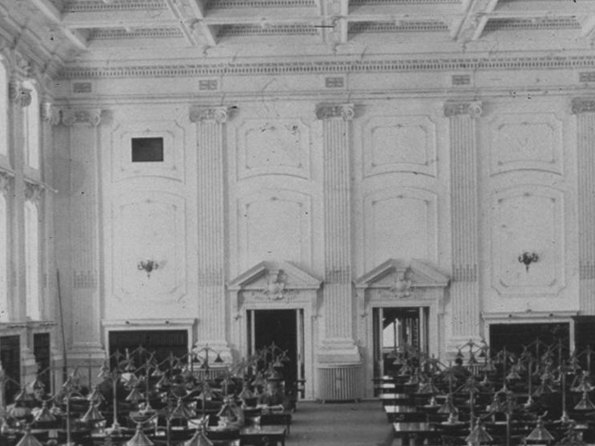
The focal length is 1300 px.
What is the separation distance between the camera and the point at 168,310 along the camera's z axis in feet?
105

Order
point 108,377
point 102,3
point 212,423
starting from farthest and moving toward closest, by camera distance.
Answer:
point 102,3 → point 108,377 → point 212,423

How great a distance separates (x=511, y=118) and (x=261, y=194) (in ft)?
21.1

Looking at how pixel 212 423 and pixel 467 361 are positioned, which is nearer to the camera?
pixel 212 423

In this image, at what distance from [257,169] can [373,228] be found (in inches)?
125

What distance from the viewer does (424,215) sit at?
31.8 meters

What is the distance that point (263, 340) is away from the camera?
31.8 metres

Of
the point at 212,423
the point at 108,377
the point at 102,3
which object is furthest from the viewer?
the point at 102,3

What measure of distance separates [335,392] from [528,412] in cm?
1342

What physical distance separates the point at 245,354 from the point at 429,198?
5.90 meters

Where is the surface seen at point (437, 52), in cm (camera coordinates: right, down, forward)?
(342, -419, 3168)

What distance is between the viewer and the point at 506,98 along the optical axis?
31709 mm

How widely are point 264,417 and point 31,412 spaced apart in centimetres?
374

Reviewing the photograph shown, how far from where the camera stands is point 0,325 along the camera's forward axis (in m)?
26.1

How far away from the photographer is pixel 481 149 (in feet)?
104

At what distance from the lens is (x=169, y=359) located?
2906 cm

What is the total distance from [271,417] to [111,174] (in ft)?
42.8

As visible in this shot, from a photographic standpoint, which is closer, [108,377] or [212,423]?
[212,423]

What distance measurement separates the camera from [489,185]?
104ft

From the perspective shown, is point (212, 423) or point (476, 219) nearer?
point (212, 423)

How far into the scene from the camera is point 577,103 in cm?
3131

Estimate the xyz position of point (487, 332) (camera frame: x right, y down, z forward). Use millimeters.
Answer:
(4600, 2664, 31217)

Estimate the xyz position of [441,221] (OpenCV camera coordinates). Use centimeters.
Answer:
(352, -3, 3167)
